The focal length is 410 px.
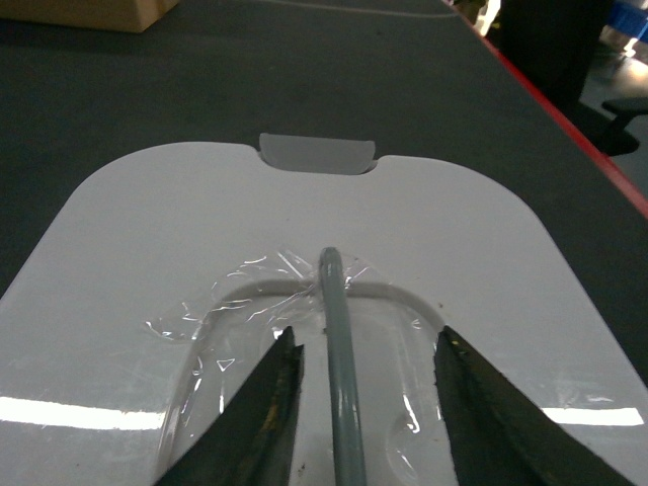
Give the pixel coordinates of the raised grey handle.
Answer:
(338,365)

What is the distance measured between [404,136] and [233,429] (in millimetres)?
619

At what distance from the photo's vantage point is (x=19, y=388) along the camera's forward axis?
0.12 metres

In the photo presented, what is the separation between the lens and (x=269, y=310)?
15.5 centimetres

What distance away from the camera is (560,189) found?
0.57 m

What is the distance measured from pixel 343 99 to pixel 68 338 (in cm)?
65.7

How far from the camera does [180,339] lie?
0.14 m

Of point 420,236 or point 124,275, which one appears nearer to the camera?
point 124,275

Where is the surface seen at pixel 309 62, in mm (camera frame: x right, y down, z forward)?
(-49, -385, 823)

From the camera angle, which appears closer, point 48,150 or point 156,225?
point 156,225

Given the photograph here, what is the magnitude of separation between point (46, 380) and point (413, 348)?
118 mm

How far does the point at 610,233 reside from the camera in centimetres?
50.6

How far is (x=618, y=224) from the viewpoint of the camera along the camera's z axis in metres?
0.52

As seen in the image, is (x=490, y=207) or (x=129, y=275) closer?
(x=129, y=275)

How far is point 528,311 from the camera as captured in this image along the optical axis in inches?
6.49

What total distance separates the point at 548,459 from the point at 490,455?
0.039 feet

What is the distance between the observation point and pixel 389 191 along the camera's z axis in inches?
8.24

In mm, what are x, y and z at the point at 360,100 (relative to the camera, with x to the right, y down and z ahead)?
(48, -266, 714)
